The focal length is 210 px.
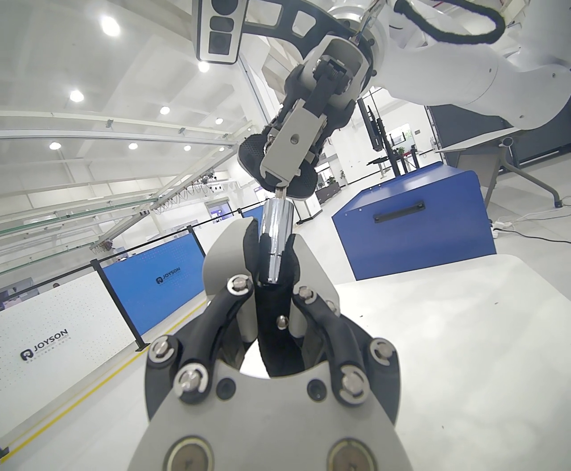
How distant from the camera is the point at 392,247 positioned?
0.675 meters

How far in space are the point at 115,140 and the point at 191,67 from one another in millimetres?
2250

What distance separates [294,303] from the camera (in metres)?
0.088

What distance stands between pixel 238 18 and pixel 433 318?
534 mm

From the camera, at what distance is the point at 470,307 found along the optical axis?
15.28 inches

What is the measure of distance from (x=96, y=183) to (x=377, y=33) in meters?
6.946

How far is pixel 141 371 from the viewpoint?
6.777 ft

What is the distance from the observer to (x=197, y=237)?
386.0cm

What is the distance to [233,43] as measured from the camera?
0.162m

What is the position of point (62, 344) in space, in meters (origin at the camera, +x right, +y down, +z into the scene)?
(-2.468, 1.226, 2.310)

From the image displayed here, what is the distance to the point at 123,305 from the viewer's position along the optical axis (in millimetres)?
3010

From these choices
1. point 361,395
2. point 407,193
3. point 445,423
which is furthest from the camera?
point 407,193

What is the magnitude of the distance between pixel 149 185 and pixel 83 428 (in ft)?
20.668

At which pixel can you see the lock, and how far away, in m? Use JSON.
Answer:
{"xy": [274, 243], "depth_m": 0.119}

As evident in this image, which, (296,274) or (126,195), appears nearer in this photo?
(296,274)

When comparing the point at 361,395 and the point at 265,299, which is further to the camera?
the point at 265,299

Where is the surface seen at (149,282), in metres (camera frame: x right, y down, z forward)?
(-1.971, 0.685, 3.347)

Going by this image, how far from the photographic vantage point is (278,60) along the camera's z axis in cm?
488.2
